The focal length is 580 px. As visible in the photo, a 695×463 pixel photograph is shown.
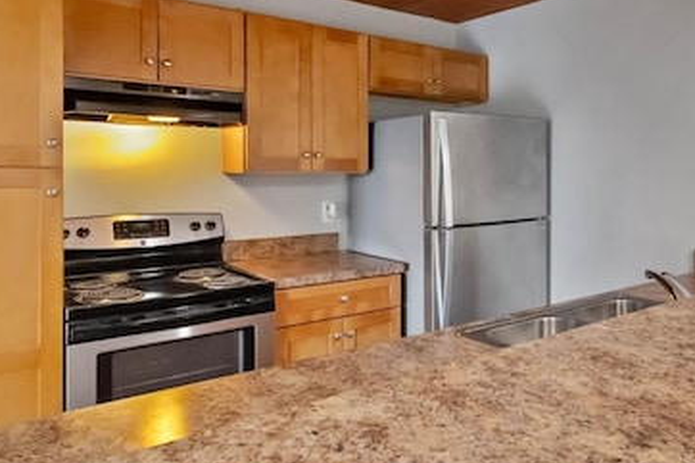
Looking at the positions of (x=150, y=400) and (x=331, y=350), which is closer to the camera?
(x=150, y=400)

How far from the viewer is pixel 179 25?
7.85 feet

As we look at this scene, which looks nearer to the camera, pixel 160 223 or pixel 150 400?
pixel 150 400

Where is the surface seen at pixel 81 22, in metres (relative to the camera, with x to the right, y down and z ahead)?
(-0.95, -0.77, 2.21)

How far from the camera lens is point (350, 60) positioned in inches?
110

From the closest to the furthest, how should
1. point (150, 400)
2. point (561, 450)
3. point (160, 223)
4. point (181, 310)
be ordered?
point (561, 450), point (150, 400), point (181, 310), point (160, 223)

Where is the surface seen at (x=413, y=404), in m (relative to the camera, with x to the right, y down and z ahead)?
(0.08, 0.20, 0.68)

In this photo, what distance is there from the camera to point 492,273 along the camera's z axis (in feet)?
9.05

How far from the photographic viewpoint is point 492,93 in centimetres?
326

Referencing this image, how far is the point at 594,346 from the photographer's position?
0.88 metres

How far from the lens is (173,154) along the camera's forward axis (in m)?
2.76

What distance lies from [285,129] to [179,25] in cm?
60

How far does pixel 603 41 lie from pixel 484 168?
2.78 feet

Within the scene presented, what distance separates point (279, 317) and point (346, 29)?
1527 mm

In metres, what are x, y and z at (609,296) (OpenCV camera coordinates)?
(0.90, 0.22, 1.91)

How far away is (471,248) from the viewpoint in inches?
106

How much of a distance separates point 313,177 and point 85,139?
1.08 m

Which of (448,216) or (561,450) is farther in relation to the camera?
(448,216)

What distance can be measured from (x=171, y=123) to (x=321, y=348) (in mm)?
1199

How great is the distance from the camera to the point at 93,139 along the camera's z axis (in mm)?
2585

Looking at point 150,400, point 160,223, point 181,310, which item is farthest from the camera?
point 160,223

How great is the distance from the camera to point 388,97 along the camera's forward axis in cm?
326

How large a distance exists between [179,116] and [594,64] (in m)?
1.92
